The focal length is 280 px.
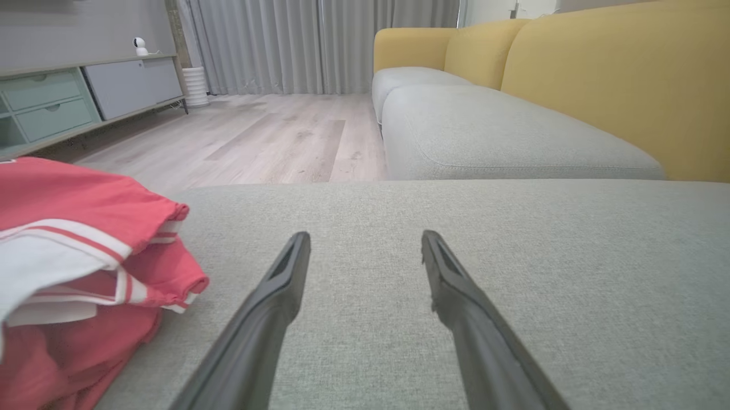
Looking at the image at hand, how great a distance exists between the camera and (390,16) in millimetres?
3039

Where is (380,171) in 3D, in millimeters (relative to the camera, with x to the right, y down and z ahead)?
(71, -225, 1356)

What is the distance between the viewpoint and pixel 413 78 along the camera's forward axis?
5.438 ft

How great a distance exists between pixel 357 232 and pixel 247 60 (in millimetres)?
3760

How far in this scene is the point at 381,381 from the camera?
0.523 feet

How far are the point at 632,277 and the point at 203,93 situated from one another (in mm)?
3391

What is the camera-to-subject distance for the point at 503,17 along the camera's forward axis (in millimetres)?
1997

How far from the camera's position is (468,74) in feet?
6.101

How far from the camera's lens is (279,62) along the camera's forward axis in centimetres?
325.5

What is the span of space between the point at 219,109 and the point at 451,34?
2.228 meters

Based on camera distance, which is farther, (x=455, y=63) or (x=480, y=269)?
(x=455, y=63)

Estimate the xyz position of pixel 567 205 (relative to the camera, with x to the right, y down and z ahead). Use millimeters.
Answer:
(234, -15, 319)

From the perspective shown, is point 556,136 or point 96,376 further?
point 556,136

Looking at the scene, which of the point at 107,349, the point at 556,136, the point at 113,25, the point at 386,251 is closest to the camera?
the point at 107,349

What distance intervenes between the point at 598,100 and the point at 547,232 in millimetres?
842

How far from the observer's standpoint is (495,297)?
20.4 cm

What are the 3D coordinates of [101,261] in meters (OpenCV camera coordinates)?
(-0.144, 0.024, 0.147)

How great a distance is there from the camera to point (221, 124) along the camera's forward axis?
7.091 feet

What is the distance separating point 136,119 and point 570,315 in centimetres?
315.8

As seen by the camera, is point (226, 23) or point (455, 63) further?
point (226, 23)

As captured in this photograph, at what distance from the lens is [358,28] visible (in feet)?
10.147

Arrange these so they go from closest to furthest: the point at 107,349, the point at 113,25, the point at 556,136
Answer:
the point at 107,349 → the point at 556,136 → the point at 113,25

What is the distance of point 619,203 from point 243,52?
3854 millimetres
